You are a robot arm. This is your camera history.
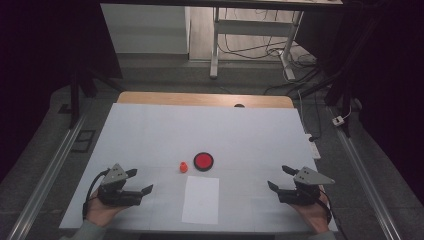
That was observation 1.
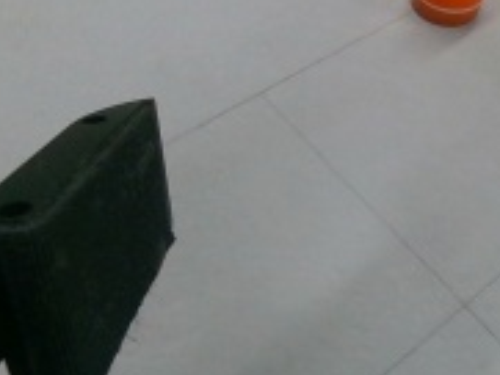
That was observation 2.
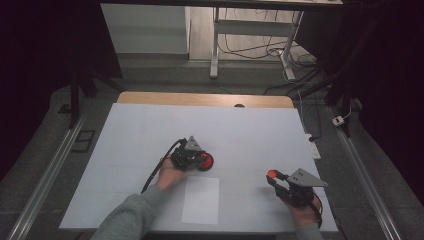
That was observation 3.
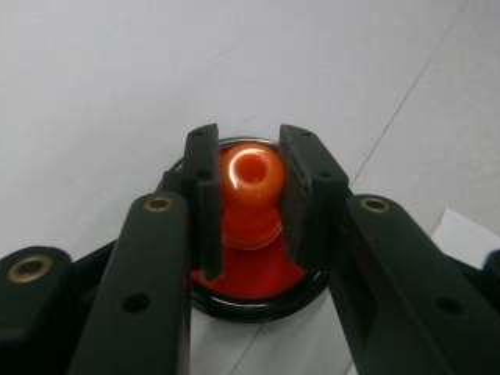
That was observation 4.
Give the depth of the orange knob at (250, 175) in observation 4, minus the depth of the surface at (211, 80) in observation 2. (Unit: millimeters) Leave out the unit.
-95

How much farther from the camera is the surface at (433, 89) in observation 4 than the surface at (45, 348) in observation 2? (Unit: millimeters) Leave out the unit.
90

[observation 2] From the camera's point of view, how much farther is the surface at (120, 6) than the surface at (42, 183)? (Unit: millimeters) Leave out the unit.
134

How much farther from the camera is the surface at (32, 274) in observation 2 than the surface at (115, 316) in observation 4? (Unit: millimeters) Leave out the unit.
28

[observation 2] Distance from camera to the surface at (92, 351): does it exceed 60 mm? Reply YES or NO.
YES

